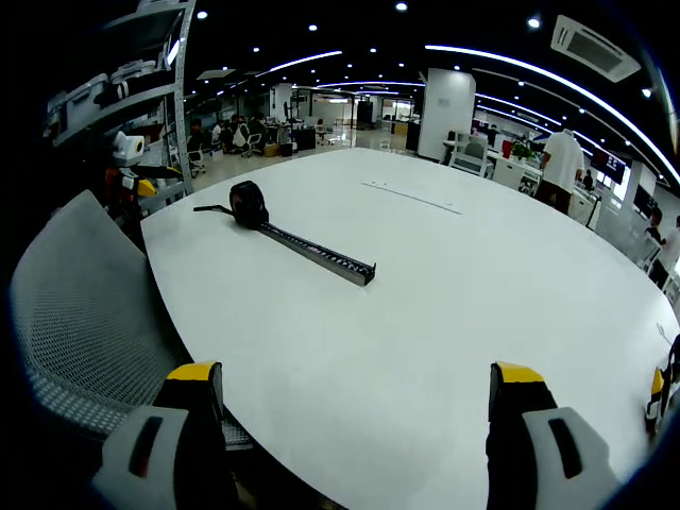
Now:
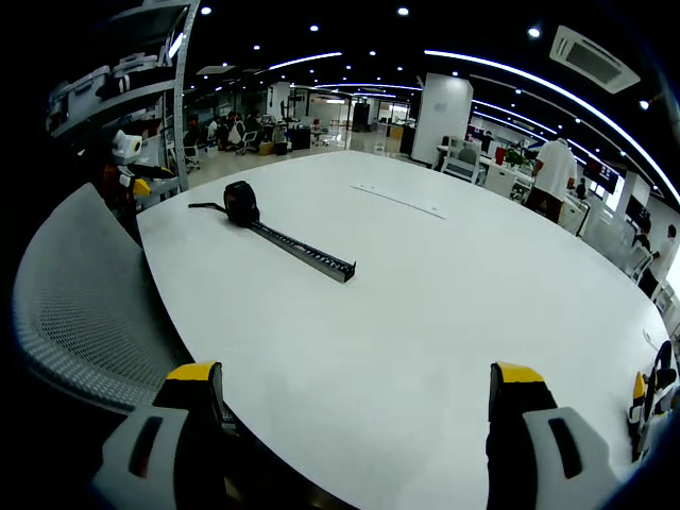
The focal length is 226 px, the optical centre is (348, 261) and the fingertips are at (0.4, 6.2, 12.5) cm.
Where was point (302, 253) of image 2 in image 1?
[316, 255]
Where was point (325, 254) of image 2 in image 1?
[342, 256]
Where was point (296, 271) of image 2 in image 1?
[311, 274]
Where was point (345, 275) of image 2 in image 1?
[365, 278]
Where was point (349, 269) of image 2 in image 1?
[368, 271]
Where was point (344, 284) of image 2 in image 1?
[364, 287]
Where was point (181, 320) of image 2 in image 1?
[184, 329]
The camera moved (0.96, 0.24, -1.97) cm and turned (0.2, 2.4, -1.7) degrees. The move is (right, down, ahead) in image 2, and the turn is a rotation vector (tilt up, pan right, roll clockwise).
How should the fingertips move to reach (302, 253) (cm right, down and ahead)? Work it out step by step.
In image 1: (316, 255)
Lens distortion: small
Without the rotation = (316, 255) rotated by (-0.2, -2.4, 1.7) degrees = (306, 255)
Disparity in x = 306 - 302 = 4 px, too small to triangulate
Depth ~ 36.3 cm
Right of the camera ~ -7.6 cm
Down from the camera ~ -1.3 cm
From the fingertips = (right, down, depth) - fingertips = (-7.6, -1.3, 36.3) - (0.4, 6.2, 12.5) = (-8.0, -7.5, 23.8) cm
Between the fingers? no
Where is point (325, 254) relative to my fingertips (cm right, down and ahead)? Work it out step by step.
In image 1: (342, 256)
Lens distortion: small
Without the rotation = (342, 256) rotated by (-0.2, -2.4, 1.7) degrees = (333, 256)
Disparity in x = 333 - 325 = 8 px, too small to triangulate
Depth ~ 35.7 cm
Right of the camera = (x - centre x) * depth / focal length = (325 - 348) * 35.7 / 226 = -3.6 cm
Down from the camera = (y - centre y) * depth / focal length = (254 - 261) * 35.7 / 226 = -1.1 cm
From the fingertips = (right, down, depth) - fingertips = (-3.6, -1.1, 35.7) - (0.4, 6.2, 12.5) = (-4.0, -7.3, 23.2) cm
Between the fingers? no
